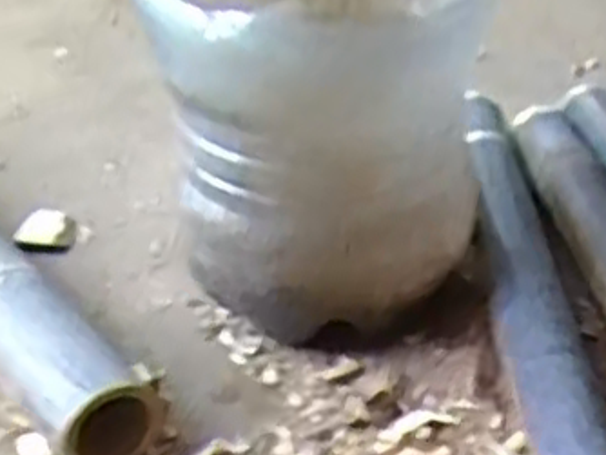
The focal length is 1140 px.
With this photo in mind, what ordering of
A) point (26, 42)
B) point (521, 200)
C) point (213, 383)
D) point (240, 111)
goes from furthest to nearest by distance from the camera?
point (26, 42) > point (521, 200) > point (213, 383) > point (240, 111)

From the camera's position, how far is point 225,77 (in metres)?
0.765

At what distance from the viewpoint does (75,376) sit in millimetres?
773

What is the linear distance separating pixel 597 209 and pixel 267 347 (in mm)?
288

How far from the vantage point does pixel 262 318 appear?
0.862 meters

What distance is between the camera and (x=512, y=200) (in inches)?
36.97

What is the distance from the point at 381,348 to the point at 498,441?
0.442 feet

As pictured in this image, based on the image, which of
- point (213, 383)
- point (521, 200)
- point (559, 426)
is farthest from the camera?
point (521, 200)

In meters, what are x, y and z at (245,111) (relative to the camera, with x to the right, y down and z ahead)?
(-0.037, -0.077, 0.769)

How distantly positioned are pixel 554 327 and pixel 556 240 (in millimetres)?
190

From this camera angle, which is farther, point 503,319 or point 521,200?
point 521,200

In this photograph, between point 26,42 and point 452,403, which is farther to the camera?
point 26,42

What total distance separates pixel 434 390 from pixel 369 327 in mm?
71

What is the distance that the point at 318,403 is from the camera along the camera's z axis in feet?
2.732

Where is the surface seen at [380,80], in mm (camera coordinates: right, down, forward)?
(52, -98, 766)

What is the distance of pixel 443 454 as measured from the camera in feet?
2.526

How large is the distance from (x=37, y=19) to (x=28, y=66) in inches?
2.91

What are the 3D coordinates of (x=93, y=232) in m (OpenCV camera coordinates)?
(-0.186, 0.005, 1.039)

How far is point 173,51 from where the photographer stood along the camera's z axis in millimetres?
786

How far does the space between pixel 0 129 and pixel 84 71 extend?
327 millimetres

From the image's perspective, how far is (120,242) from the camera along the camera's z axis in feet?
3.366

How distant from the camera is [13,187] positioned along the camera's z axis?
1126 mm

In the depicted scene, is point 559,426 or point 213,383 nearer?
point 559,426
